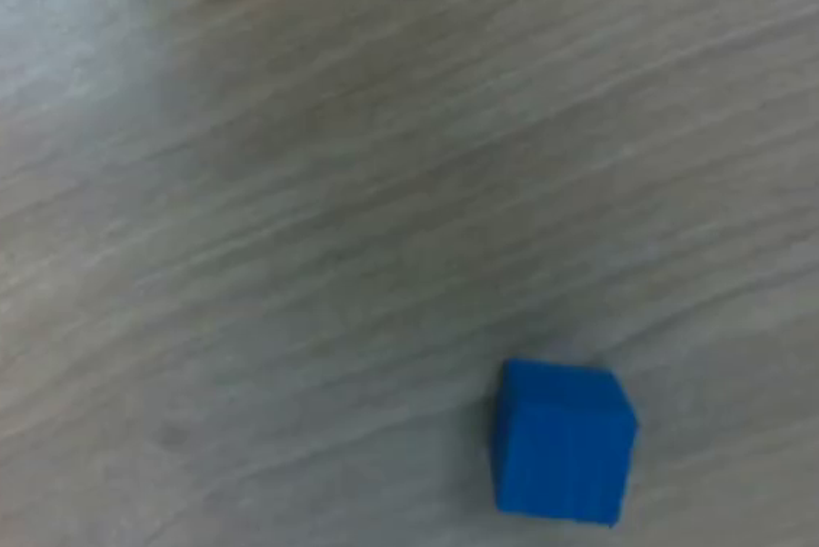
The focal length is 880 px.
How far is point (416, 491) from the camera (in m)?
0.220
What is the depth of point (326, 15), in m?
0.192
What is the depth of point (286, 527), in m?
0.225
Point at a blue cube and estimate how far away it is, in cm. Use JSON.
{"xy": [566, 428], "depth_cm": 18.5}
